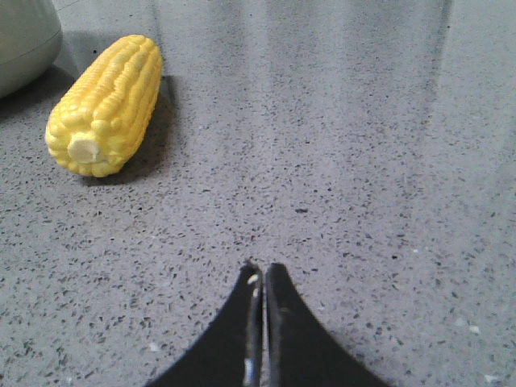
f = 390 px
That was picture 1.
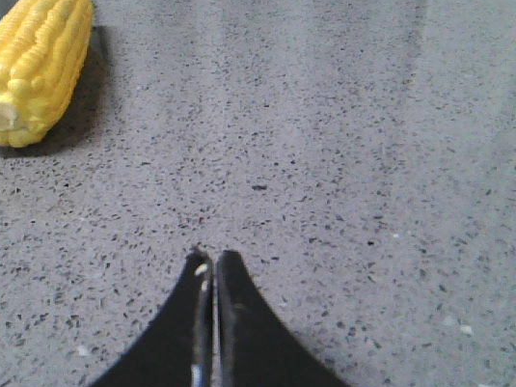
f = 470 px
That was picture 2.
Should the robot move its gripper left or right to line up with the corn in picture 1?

left

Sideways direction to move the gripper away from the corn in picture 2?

right

